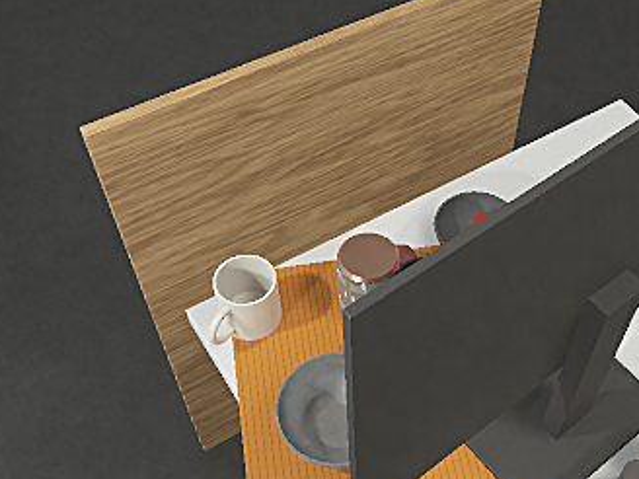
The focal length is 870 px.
How far does the monitor at pixel [575, 281] lie from the point of view of this shot?
approx. 71.6 cm

How much distance separates the camera from the point at [608, 439]?
approx. 96.5 cm

Which sits closer to the camera, the point at [125, 49] or the mug at pixel [246, 287], in this frame?
the mug at pixel [246, 287]

Give me the direct distance from the monitor at pixel [575, 281] to the point at [353, 265].
approx. 34.2 cm

Report the depth value at the point at [336, 454].
approx. 98.0 cm

Work out how far the point at [554, 466] is from the camera's viewpoint.
approx. 95.0 cm

